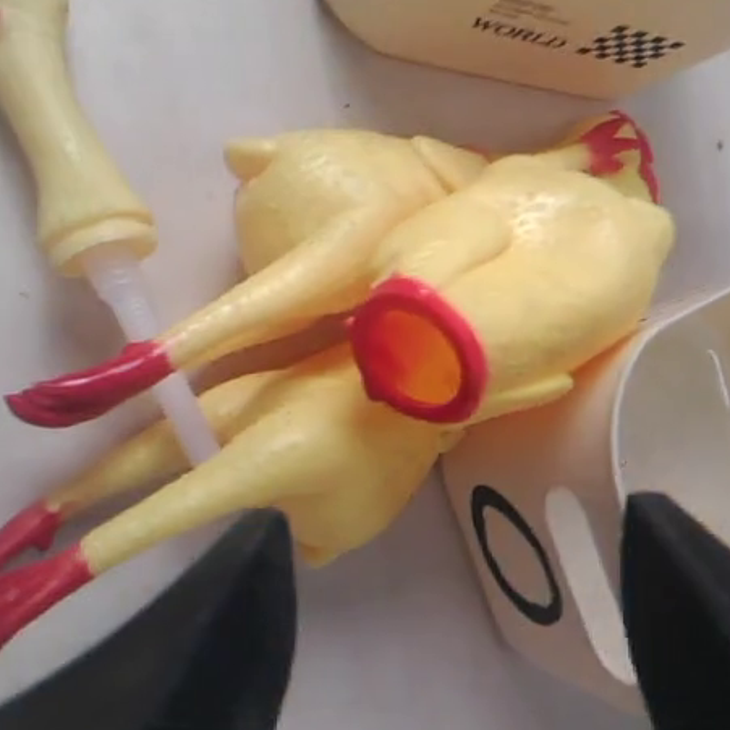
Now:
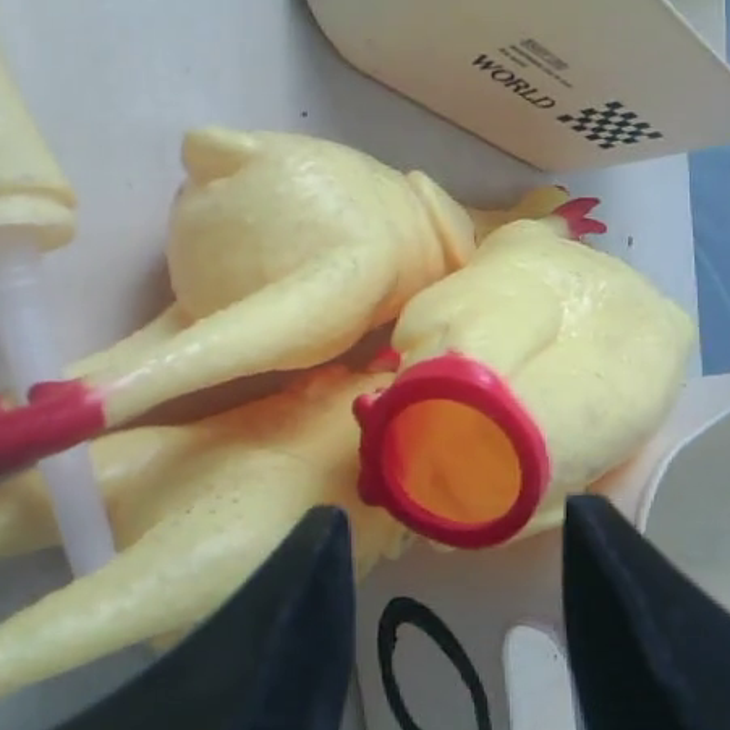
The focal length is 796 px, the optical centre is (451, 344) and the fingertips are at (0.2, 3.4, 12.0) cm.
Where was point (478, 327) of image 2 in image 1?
[420, 251]
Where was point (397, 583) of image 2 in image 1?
[472, 474]
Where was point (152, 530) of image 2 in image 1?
[233, 439]
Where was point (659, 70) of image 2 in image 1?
out of view
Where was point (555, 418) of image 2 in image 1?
[489, 312]
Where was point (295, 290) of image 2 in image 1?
[304, 252]
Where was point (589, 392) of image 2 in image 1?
[532, 288]
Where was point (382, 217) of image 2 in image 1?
[378, 182]
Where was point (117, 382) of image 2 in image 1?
[176, 337]
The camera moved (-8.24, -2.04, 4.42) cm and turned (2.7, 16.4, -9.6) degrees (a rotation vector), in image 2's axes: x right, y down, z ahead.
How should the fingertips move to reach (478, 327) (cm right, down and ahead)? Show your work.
Same point in image 1: (420, 251)
Lens distortion: small
Without the rotation = (420, 251) rotated by (-2.7, -16.4, 9.6) degrees = (198, 261)
Shift in x = 198 - 478 = -280 px
Pixels from centre = 198 - 451 = -253 px
Depth = (focal length * move right - pixels from centre * move ahead) / shift = (796 * (-8.24) - (-253) * 4.42) / (-280) = (-6559.04 - (-1118.26)) / (-280) = -5440.78 / (-280) = 19.4 cm
Right of the camera = (x - centre x) * depth / focal length = (478 - 451) * 19.4 / 796 = 0.7 cm
Down from the camera = (y - centre y) * depth / focal length = (327 - 344) * 19.4 / 796 = -0.4 cm
Offset = (right, down, depth) - fingertips = (0.7, -0.4, 19.4) - (0.2, 3.4, 12.0) = (0.5, -3.8, 7.4) cm
Would closing now pinch that exact spot? no
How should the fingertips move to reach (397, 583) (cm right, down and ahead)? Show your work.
Same point in image 1: (472, 474)
Lens distortion: small
Without the rotation = (472, 474) rotated by (-2.7, -16.4, 9.6) degrees = (213, 501)
Shift in x = 213 - 397 = -184 px
Pixels from centre = 213 - 451 = -238 px
Depth = (focal length * move right - pixels from centre * move ahead) / shift = (796 * (-8.24) - (-238) * 4.42) / (-184) = (-6559.04 - (-1051.96)) / (-184) = -5507.08 / (-184) = 29.9 cm
Right of the camera = (x - centre x) * depth / focal length = (397 - 451) * 29.9 / 796 = -2.0 cm
Down from the camera = (y - centre y) * depth / focal length = (583 - 344) * 29.9 / 796 = 9.0 cm
Offset = (right, down, depth) - fingertips = (-2.0, 9.0, 29.9) - (0.2, 3.4, 12.0) = (-2.2, 5.6, 17.9) cm
Would closing now pinch that exact spot? no
